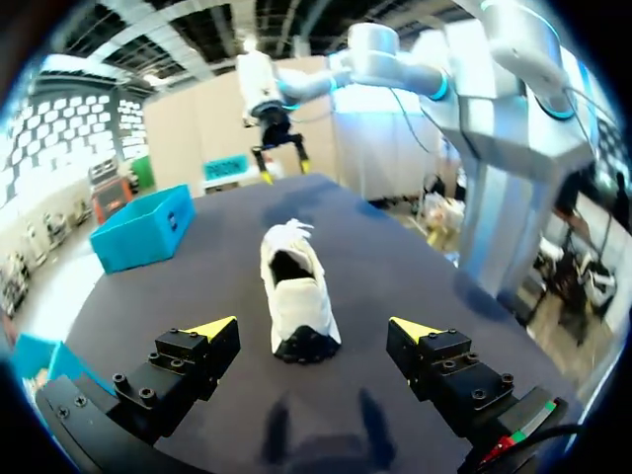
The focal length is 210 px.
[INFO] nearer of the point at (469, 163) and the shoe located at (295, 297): shoe located at (295, 297)
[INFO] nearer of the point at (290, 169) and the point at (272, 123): point at (272, 123)
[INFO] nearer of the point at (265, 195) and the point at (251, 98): point at (251, 98)
